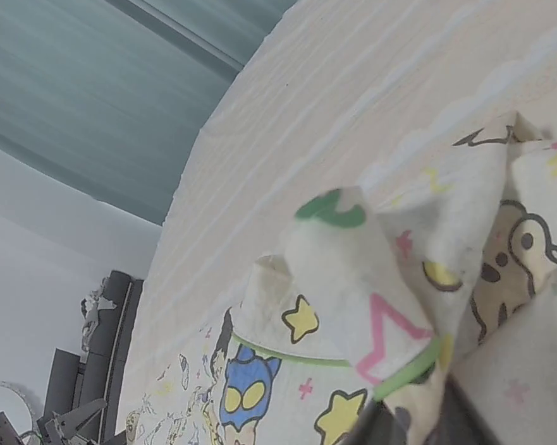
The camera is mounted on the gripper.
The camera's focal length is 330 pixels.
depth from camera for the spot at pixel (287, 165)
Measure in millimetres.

297 millimetres.

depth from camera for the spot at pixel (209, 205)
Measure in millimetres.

550 millimetres.

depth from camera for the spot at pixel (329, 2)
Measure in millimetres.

514 millimetres.

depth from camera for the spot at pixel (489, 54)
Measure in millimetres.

127 millimetres.

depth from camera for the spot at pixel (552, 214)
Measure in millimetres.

60 millimetres.

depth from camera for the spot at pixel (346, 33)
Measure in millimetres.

331 millimetres.

